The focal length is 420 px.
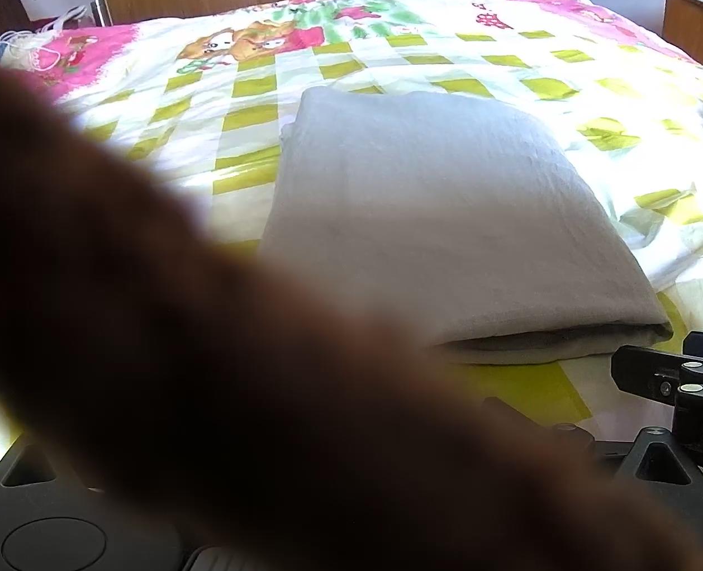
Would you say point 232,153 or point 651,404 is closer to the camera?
point 651,404

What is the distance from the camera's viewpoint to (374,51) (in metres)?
0.53

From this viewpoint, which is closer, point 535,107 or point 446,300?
point 446,300

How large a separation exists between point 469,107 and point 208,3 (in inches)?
90.36

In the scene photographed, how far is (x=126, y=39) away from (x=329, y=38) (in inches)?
29.92

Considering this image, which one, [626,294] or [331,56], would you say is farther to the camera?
[331,56]

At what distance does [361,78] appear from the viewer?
438 millimetres

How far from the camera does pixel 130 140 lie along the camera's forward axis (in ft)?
1.37

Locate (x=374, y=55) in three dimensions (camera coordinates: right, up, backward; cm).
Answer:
(3.2, 31.6, -51.2)

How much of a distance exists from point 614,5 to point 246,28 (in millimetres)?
2432

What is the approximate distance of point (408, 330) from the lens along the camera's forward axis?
0.17 metres

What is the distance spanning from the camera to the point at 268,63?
538mm

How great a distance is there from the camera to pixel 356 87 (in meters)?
0.42

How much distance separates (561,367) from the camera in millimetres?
169

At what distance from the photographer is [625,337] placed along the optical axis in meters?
0.17

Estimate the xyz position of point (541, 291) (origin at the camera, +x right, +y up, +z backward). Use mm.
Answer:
(87, -2, -178)

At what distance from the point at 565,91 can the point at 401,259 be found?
36.9cm
